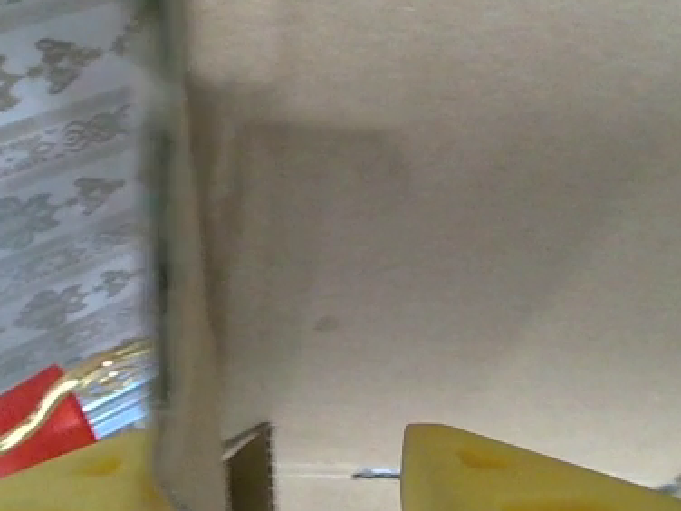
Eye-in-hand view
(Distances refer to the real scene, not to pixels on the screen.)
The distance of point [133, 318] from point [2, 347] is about 5 in.
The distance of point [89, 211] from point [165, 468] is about 21 in.
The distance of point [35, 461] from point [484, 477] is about 18 in.
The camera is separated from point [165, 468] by 3 in.
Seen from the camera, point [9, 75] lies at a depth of 17 in.
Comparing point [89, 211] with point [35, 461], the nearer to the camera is point [35, 461].
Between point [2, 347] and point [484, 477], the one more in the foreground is point [484, 477].
